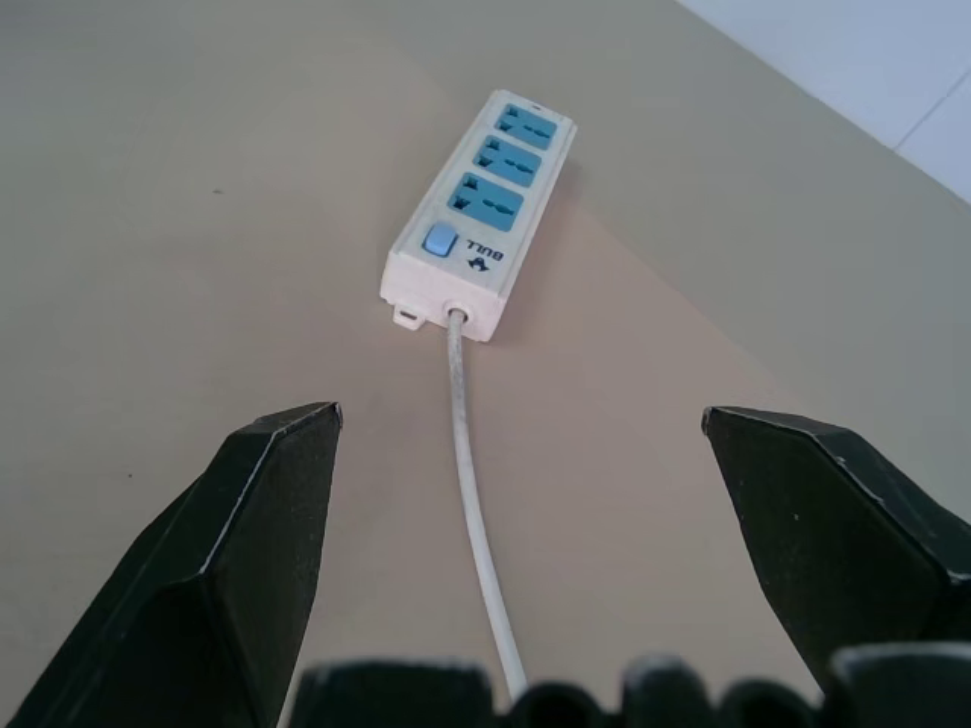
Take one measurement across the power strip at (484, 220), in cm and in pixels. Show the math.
Actual span ≈ 5.6 cm
Edges: (425, 196), (531, 239)
Span in pixels = √((531 − 425)² + (239 − 196)²) = 114 px
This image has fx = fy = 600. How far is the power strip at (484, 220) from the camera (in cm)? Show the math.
Depth = focal length × actual span / span in pixels = 600 × 5.6 / 114 = 29.5 cm
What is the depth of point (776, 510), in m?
0.08
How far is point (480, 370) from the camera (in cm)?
30.5
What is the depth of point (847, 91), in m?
0.58
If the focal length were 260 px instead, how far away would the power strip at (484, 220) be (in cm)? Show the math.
Depth = focal length × actual span / span in pixels = 260 × 5.6 / 114 = 12.8 cm
